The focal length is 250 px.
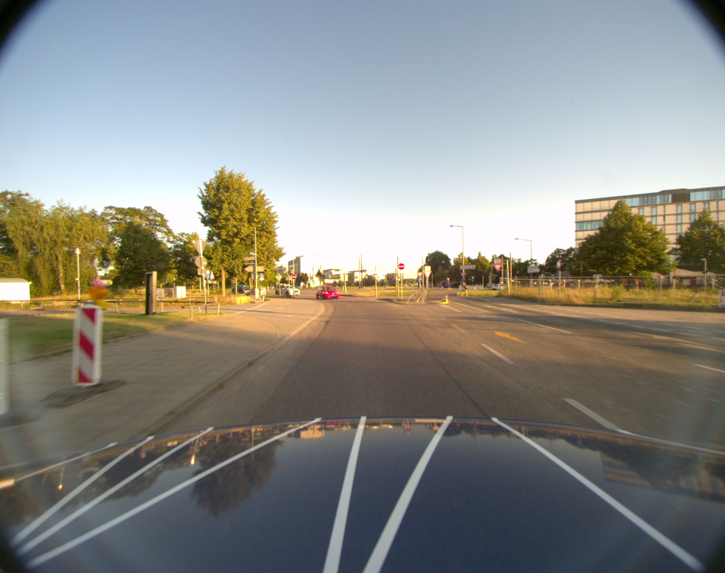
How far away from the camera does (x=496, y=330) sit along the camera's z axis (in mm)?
8670

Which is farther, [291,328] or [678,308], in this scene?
[678,308]

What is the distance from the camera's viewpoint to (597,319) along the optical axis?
11.3 meters

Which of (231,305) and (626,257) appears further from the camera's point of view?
(626,257)

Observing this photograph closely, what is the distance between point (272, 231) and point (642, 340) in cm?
2577

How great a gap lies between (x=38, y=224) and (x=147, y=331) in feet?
118

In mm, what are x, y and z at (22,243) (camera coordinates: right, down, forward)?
(-35664, -4802, 26588)

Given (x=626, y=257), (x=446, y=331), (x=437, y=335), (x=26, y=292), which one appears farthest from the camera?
(x=626, y=257)

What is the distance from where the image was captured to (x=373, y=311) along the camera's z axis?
15.0 meters

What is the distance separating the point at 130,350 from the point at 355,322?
23.7 feet

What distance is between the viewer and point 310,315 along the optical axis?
13487 mm

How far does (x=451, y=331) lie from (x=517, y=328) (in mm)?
2464

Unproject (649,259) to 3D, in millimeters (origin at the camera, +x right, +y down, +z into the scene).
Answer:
(42899, -4500, 38262)

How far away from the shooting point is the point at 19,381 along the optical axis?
4265mm

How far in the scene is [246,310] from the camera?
16348 millimetres

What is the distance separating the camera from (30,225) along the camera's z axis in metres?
27.4

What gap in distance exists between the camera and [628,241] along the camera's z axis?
3797 cm

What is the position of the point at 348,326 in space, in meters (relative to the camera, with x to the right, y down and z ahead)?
(-0.61, 1.44, 9.77)

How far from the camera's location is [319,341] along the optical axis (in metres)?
7.41

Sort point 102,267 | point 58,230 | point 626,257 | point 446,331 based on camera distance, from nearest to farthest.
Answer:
1. point 446,331
2. point 58,230
3. point 102,267
4. point 626,257

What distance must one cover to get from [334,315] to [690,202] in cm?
11904

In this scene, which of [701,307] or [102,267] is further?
[102,267]

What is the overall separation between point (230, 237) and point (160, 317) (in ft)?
37.9
